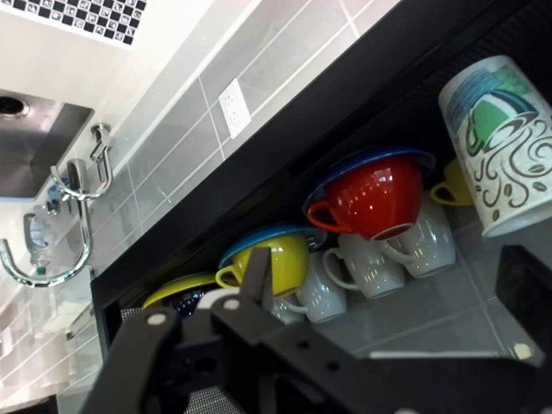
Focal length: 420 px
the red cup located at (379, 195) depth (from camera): 0.365 m
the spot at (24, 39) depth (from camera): 0.891 m
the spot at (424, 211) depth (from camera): 0.541 m
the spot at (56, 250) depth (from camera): 1.444 m
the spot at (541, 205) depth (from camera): 0.245 m
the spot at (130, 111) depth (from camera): 1.186 m
